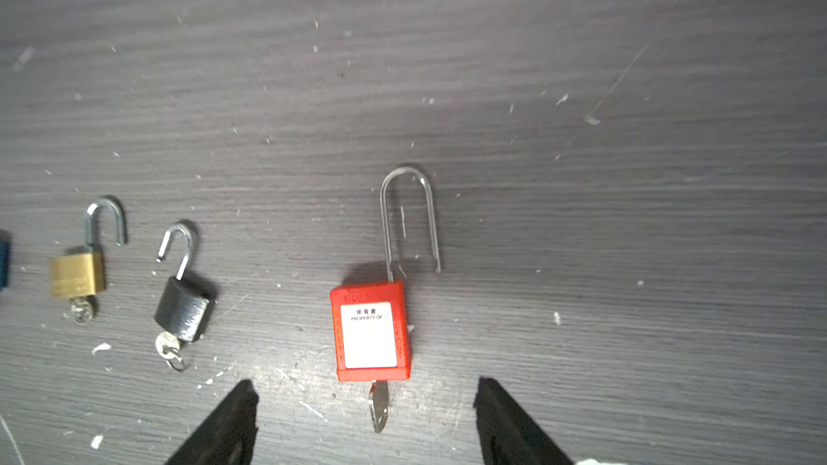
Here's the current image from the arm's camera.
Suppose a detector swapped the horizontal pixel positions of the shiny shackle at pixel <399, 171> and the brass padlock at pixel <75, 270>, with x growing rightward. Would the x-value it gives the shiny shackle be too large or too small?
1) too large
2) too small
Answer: 2)
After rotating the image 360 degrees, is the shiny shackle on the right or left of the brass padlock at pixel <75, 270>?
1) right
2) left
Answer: 1)
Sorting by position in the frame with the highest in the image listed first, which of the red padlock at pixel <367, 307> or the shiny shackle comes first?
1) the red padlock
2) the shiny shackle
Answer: 2)
